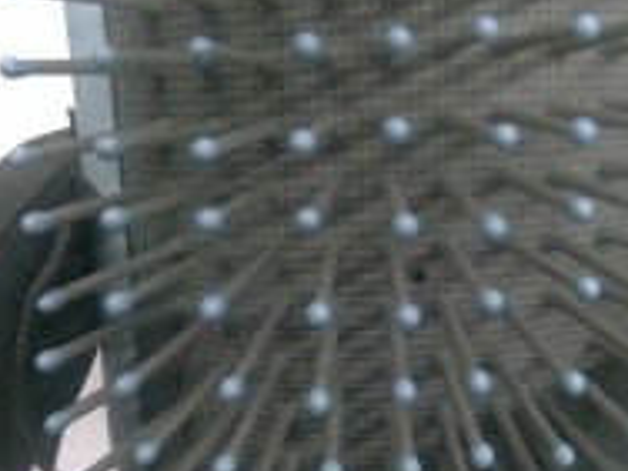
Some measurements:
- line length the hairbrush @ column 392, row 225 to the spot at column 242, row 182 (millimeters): 18
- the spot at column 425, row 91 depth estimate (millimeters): 82
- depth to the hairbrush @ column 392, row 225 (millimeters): 83
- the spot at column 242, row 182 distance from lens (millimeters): 85
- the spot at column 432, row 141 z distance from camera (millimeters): 83
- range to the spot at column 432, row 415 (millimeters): 89
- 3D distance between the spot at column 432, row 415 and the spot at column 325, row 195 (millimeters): 31
